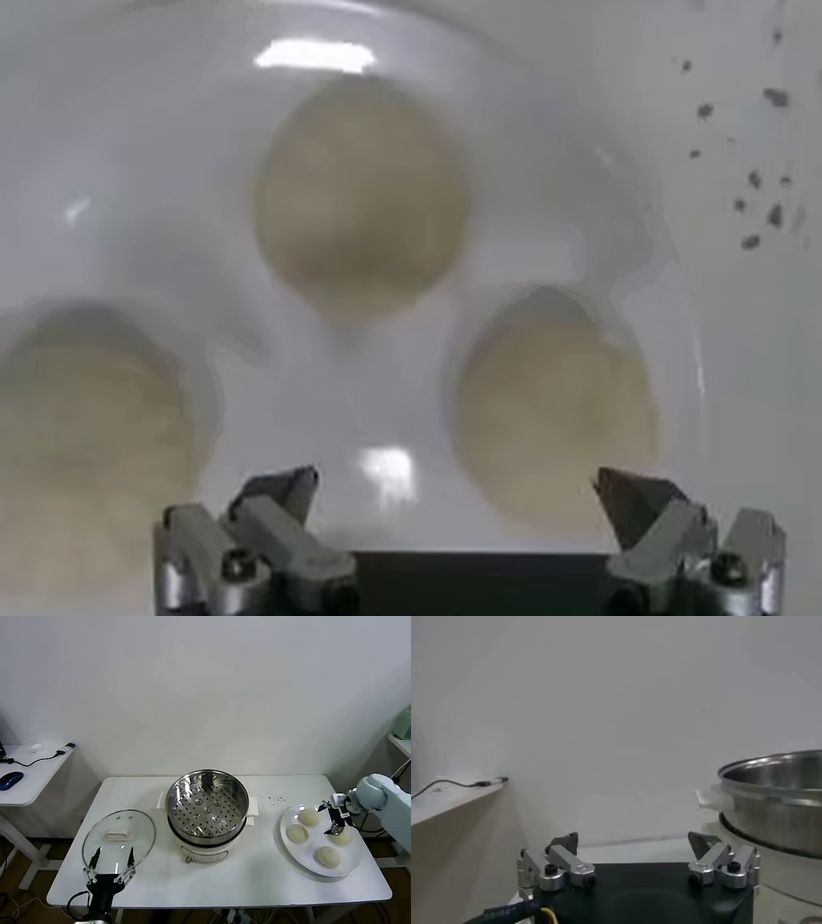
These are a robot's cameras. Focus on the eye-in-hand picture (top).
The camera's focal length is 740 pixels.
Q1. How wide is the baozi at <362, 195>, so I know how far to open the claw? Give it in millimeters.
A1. 84 millimeters wide.

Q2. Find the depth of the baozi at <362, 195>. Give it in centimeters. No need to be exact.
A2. Approximately 28 centimeters.

